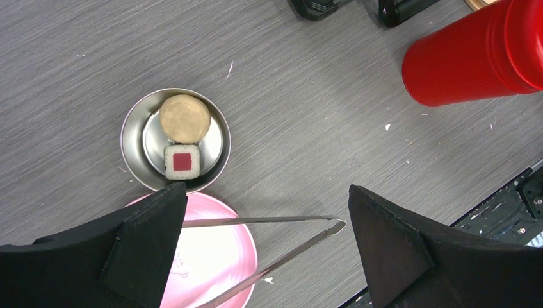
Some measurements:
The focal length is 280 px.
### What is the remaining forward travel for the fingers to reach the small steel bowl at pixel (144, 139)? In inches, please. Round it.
Approximately 6 inches

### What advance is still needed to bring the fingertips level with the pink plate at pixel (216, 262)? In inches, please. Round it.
Approximately 2 inches

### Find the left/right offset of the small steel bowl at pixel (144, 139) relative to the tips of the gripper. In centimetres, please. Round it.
15 centimetres left

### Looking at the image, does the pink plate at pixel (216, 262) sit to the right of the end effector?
No

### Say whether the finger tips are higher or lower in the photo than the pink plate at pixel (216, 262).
Higher

